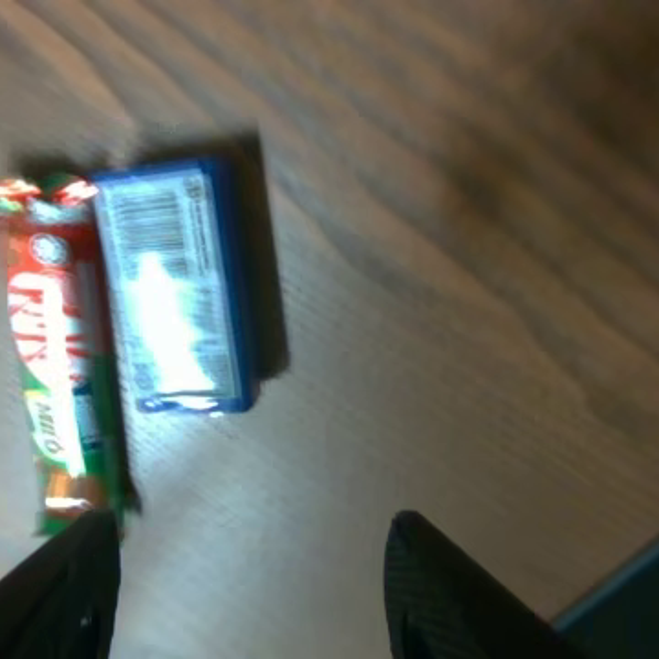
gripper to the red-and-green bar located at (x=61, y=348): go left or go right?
left
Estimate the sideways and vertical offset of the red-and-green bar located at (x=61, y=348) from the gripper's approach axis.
6.1 centimetres to the left; 2.1 centimetres down
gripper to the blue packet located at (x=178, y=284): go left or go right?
left
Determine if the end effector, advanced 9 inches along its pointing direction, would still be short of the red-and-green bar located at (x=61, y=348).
no
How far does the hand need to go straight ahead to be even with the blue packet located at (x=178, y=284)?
about 9.2 centimetres
